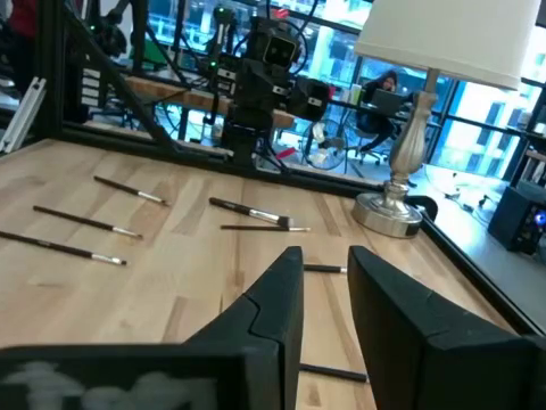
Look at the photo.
**Question:** Is the dark handle at 75,218 in the direction the gripper goes when it moves right in the camera image?
**Answer:** No

**Question:** If this image were rotated a full 360 degrees, on which side of the dark handle at 75,218 would the thin dark stick at 346,375 be, right or left?
**Answer:** Right

